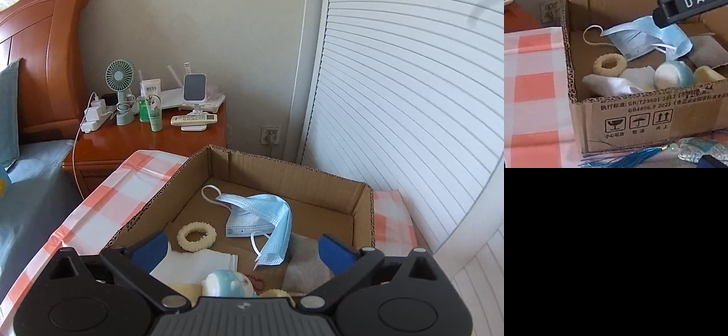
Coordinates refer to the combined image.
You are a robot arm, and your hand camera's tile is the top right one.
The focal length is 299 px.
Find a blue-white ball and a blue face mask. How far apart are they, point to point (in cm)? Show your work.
Blue-white ball: at (674, 74), depth ≈ 32.7 cm
Blue face mask: at (644, 38), depth ≈ 42.7 cm
Offset across the image ≈ 6.0 cm
Depth offset = 42.7 − 32.7 = 10.0 cm
Distance = √(offset across the image² + depth offset²) = √(6.0² + 10.0²) = 11.7 cm
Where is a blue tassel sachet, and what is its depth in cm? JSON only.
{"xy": [684, 154], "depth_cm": 27.8}
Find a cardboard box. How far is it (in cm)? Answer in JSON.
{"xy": [684, 114], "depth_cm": 29.9}
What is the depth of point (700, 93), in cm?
28.4
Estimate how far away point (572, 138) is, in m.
0.335
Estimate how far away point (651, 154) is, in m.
0.304
